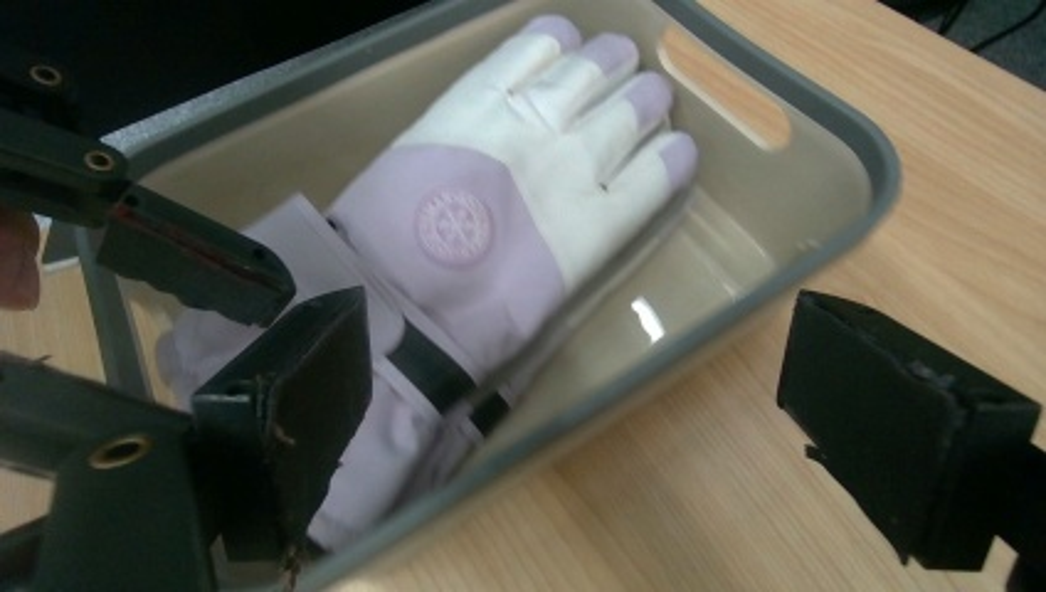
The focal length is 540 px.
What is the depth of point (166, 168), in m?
0.23
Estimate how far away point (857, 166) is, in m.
0.20
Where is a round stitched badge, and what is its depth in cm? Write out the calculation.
Position in the image: (452, 220)
Edge pixels: (415, 226), (492, 226)
Span in the image = 492 − 415 = 77 px
True span ≈ 2.9 cm
Depth = focal length × true span ÷ span in the image = 540 × 2.9 ÷ 77 = 20.3 cm
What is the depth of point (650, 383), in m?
0.16
